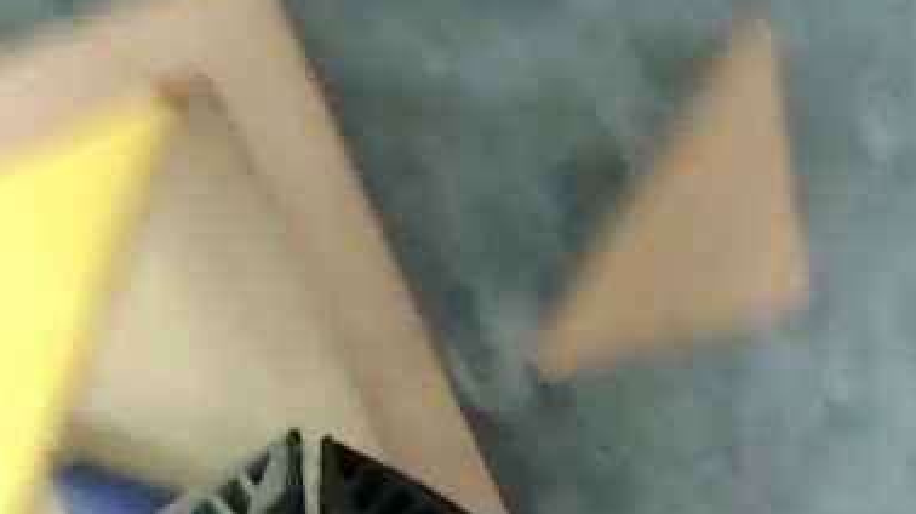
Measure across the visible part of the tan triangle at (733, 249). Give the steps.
Physical size: about 2.5 cm
Edge pixels: (632, 184), (803, 295)
Apparent size = sqrt((803 - 632)^2 + (295 - 184)^2) = 204 px
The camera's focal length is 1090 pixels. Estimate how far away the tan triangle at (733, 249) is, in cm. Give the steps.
Depth = focal length * physical size / apparent size = 1090 * 2.5 / 204 = 13.4 cm
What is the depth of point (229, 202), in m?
0.125
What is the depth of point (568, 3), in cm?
12.9
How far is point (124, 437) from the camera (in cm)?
12.9
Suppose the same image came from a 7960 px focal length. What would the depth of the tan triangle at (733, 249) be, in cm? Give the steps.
Depth = focal length * physical size / apparent size = 7960 * 2.5 / 204 = 97.5 cm
